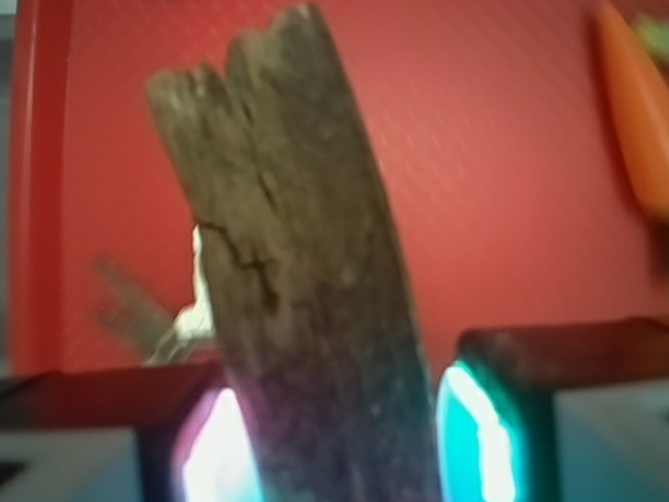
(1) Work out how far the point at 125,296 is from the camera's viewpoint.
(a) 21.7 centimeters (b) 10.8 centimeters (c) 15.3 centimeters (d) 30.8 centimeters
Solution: (a) 21.7 centimeters
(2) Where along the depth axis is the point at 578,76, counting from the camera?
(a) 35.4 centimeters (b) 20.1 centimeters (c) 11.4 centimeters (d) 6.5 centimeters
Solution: (b) 20.1 centimeters
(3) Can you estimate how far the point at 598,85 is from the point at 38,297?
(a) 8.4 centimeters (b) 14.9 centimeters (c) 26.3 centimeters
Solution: (c) 26.3 centimeters
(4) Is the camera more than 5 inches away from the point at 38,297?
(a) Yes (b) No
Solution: (a) Yes
